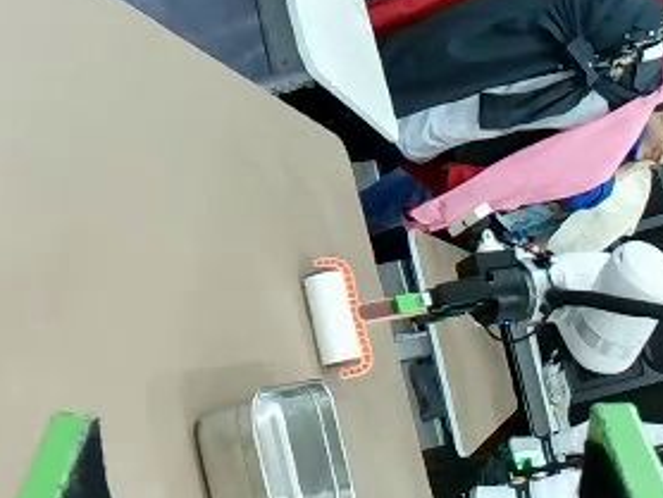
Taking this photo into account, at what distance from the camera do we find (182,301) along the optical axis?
0.682m

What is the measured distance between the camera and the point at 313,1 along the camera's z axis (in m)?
1.409

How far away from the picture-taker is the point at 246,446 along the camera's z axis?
0.617m

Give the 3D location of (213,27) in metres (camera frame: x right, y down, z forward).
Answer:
(-0.427, -0.795, 3.032)

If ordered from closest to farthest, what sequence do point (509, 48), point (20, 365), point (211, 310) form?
point (20, 365) < point (211, 310) < point (509, 48)

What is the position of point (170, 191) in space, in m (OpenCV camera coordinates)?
(-0.134, -0.047, 0.712)

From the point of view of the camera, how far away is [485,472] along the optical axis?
2235mm

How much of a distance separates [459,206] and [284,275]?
134.1 cm

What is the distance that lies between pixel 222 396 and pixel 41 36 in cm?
32.0

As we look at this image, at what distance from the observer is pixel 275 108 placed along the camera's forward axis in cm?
103.5

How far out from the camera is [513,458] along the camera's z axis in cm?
245.2

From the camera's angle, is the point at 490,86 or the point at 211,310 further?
the point at 490,86

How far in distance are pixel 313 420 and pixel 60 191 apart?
0.326 metres

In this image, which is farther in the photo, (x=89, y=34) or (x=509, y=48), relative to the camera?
(x=509, y=48)

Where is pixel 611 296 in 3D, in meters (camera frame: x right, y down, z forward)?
(0.317, 0.057, 0.949)

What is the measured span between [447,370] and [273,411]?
5.084ft

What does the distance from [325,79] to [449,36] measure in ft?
2.570

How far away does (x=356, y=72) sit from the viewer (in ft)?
5.249

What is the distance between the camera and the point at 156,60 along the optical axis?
74.3 centimetres

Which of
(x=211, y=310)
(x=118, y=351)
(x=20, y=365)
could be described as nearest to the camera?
(x=20, y=365)

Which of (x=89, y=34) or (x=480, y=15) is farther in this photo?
(x=480, y=15)

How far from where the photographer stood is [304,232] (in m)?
1.018

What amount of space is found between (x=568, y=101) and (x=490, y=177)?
27.7 cm
